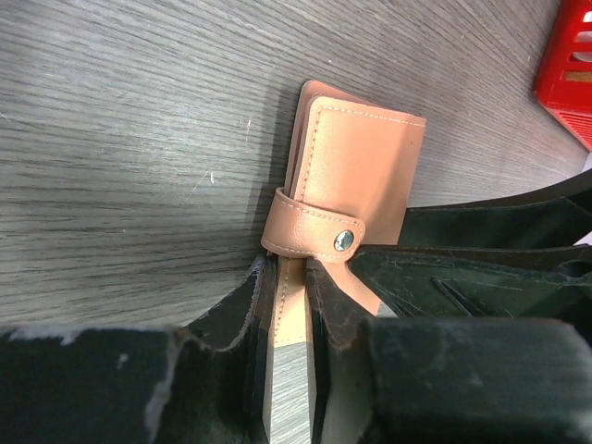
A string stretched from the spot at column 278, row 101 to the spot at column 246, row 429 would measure 106 millimeters.
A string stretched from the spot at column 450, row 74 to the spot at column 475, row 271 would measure 129 millimeters.
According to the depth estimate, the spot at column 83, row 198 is 99 millimeters from the camera.
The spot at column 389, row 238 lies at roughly 175 millimeters from the camera.
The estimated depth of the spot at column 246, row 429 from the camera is 74 millimeters.
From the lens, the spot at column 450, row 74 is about 206 millimeters away.
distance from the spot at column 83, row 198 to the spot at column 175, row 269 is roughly 39 millimeters
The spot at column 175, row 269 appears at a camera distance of 126 millimeters.
